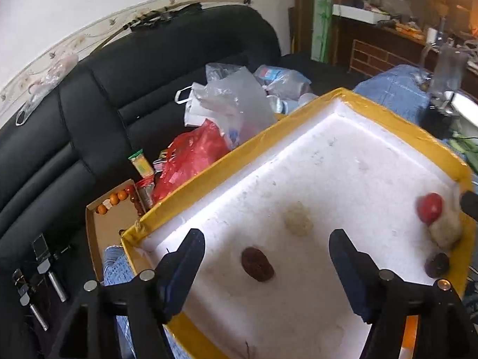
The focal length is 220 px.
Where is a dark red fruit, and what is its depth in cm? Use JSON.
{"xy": [257, 264], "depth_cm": 15.0}
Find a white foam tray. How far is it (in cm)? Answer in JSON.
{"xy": [339, 306], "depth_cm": 13.9}
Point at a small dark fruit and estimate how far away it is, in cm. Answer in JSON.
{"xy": [436, 264], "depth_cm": 14.1}
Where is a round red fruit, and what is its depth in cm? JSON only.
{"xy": [429, 207], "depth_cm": 17.5}
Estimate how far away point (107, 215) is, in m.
0.539
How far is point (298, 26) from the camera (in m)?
1.045
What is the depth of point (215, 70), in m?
0.599
